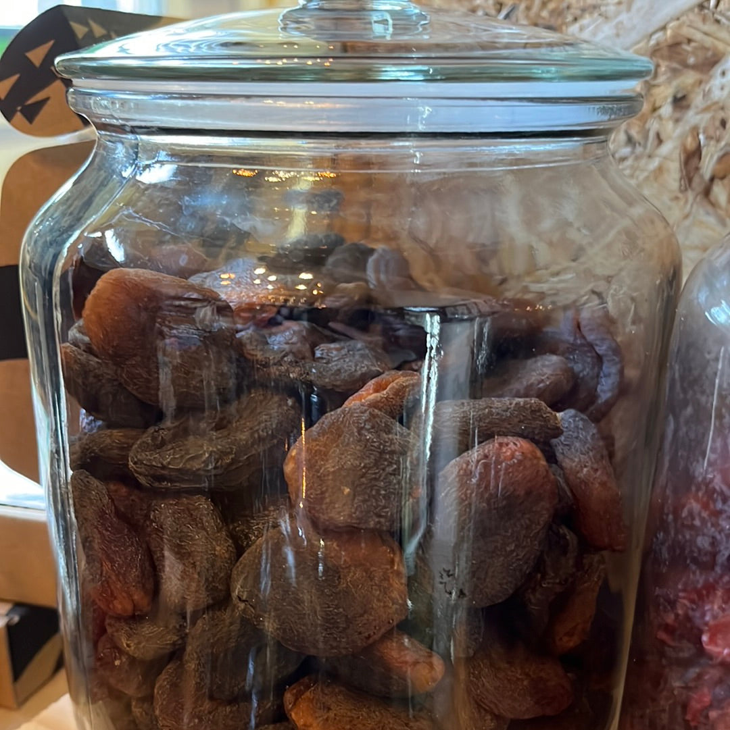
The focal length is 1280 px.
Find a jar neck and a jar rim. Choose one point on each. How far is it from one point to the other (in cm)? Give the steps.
Jar neck: at (361, 149), depth: about 30.2 cm
Jar rim: at (359, 74), depth: about 26.9 cm
Gap across the image: about 1.0 cm
Depth gap = 30.2 - 26.9 = 3.3 cm
Straight-line distance = sqrt(gap across the image^2 + depth gap^2) = sqrt(1.0^2 + 3.3^2) = 3.4 cm
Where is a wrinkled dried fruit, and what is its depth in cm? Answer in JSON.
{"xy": [322, 587], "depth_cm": 28.1}
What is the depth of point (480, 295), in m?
0.29
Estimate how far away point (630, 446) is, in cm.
32.1
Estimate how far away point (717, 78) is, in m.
0.37
